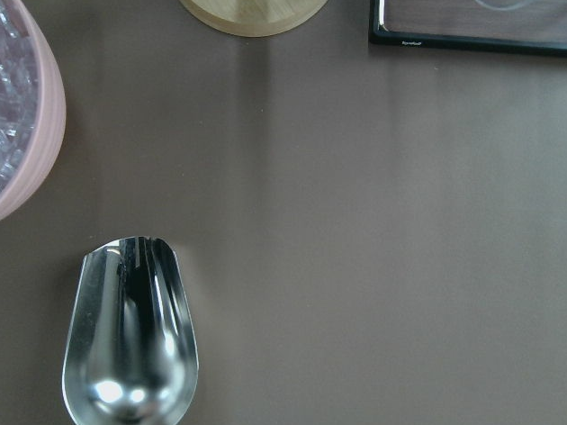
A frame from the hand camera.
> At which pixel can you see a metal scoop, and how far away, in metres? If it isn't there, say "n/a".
(131, 339), 0.31 m
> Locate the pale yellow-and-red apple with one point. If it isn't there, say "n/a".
n/a
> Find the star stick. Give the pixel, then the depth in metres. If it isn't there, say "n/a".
n/a
